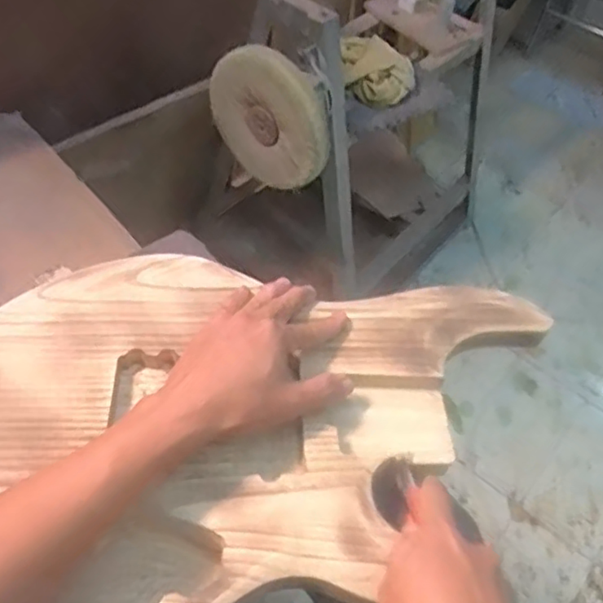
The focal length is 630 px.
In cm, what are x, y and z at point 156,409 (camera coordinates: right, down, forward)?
(-9.5, 7.1, 41.3)

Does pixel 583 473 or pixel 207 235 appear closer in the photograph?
pixel 583 473

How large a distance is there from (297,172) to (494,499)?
90.2 cm

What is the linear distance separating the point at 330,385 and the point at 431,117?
2036 mm

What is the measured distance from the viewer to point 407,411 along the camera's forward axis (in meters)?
0.510

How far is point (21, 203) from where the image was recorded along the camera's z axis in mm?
978

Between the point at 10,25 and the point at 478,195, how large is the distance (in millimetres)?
1497

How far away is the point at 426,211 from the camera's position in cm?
184.3

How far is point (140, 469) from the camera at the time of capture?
0.388 metres

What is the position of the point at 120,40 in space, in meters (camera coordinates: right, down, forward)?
(-0.382, -0.550, 1.329)

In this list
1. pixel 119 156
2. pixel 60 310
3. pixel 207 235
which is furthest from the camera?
pixel 207 235

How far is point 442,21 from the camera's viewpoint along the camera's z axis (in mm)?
1540

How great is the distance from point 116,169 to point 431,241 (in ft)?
3.570

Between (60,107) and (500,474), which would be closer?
(60,107)

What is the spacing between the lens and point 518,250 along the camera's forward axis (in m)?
2.015

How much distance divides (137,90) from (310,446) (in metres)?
1.225

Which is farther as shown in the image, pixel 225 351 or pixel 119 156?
pixel 119 156

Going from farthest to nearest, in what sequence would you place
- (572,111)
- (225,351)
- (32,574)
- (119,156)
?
(572,111) → (119,156) → (225,351) → (32,574)

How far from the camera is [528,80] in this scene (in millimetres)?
2597

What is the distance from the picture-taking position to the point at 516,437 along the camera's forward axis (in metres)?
1.645

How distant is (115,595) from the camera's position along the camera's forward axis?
416mm

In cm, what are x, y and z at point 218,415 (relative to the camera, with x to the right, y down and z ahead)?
(-5.4, 7.5, 41.6)

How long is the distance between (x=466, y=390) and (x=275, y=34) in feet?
3.410
